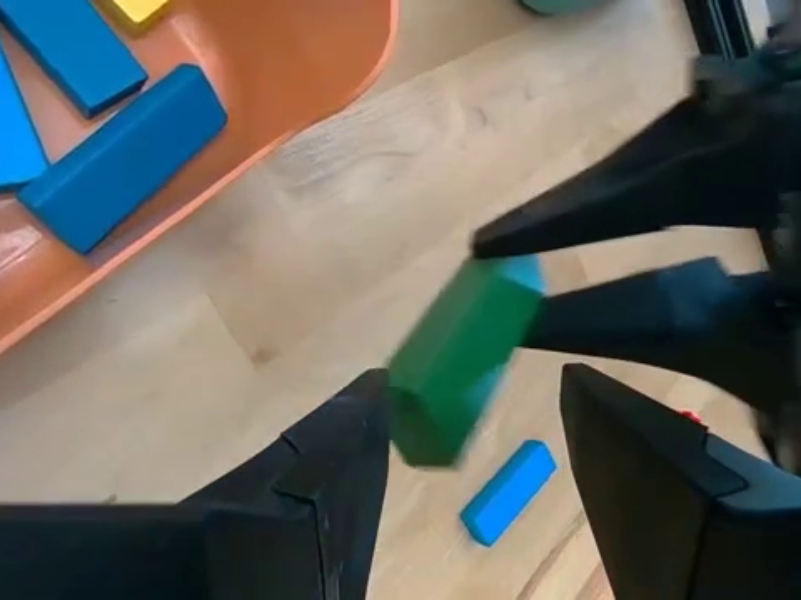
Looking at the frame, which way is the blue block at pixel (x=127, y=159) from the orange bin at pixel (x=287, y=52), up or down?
Down
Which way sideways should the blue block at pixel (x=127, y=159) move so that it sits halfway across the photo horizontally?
Right
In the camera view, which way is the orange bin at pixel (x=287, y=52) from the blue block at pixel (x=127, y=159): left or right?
Right
